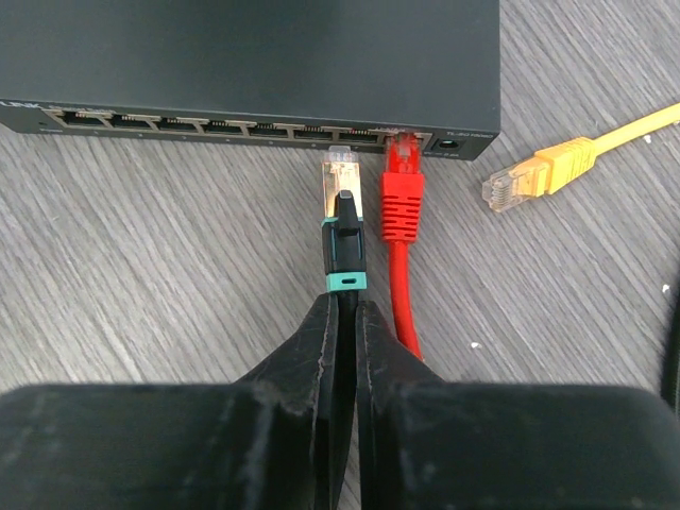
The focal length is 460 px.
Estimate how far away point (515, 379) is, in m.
0.15
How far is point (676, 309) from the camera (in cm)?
15.9
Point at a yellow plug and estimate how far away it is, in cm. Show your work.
Location: (531, 180)
Endpoints: (532, 157), (551, 193)
Span in the image = √((551 - 532)² + (193 - 157)²) = 41 px
Actual span ≈ 1.4 cm
Distance = focal length × actual span / span in the image = 460 × 1.4 / 41 = 15.7 cm
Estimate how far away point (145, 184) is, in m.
0.15
